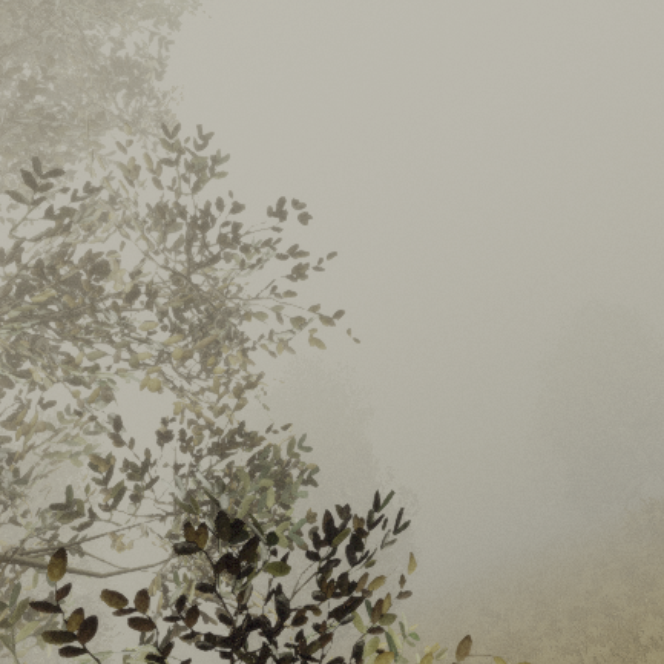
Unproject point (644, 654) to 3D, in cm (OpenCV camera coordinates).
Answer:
(614, 618, 979)

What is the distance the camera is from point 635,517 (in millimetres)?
25223

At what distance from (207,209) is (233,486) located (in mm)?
2764

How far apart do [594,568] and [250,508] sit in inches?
853

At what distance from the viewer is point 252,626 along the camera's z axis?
3.21 m

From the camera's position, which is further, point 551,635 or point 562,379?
point 562,379

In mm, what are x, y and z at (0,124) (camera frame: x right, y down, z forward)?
(-4845, -3117, 7456)

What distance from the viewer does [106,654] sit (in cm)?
316

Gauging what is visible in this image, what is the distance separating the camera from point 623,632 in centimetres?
1086

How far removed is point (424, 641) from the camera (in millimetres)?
21332

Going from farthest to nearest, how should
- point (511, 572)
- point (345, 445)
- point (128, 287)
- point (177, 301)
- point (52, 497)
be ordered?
point (345, 445)
point (511, 572)
point (52, 497)
point (177, 301)
point (128, 287)

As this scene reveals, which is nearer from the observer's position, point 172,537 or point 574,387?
point 172,537

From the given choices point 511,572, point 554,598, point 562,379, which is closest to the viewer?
point 554,598

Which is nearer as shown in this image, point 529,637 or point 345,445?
point 529,637

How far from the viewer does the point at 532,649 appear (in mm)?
13704

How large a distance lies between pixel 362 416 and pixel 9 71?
114ft

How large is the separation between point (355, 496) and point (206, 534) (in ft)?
107

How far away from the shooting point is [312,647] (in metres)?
3.19
